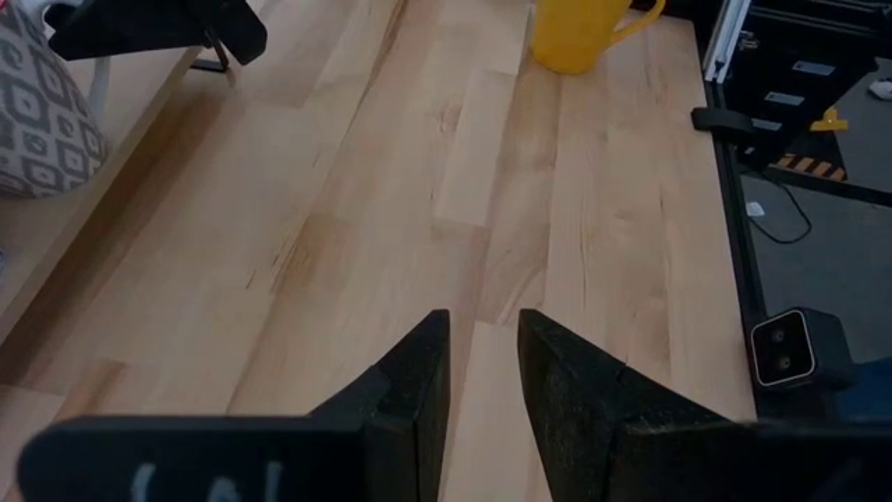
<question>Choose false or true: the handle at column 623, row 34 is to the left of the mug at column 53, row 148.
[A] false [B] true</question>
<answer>A</answer>
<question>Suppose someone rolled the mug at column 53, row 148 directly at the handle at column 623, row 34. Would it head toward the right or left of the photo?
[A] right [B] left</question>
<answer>A</answer>
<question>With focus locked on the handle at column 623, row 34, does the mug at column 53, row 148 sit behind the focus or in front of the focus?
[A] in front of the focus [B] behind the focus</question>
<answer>A</answer>
